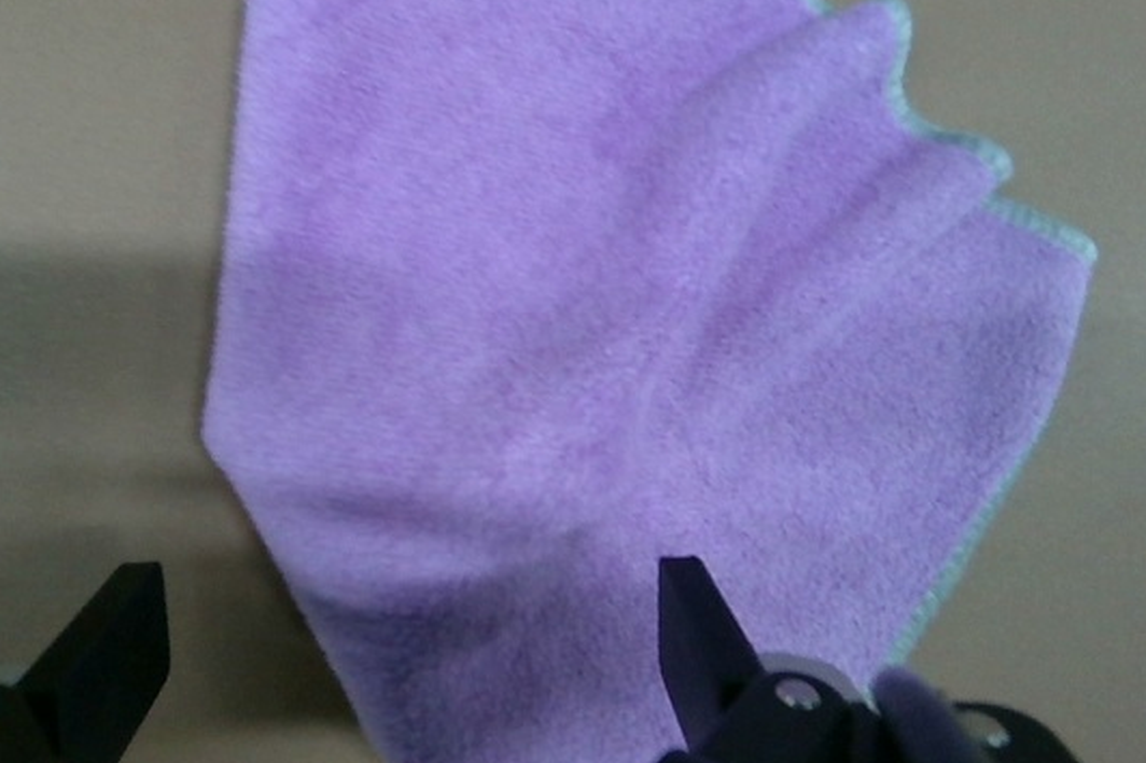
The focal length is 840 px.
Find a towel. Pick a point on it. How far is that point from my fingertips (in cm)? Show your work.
Where the fingertips would meet: at (413, 567), depth: about 16.4 cm
Towel: at (615, 276), depth: about 17.9 cm
Forward = object depth - fingertip depth = 17.9 - 16.4 = 1.5 cm
Right of the fingertips: about 4.2 cm
Down from the fingertips: about -5.7 cm
Total distance = sqrt(forward^2 + right^2 + down^2) = sqrt(1.5^2 + 4.2^2 + (-5.7)^2) = 7.2 cm
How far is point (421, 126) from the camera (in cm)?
17.9
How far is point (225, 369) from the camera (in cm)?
16.7
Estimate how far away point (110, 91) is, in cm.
17.0
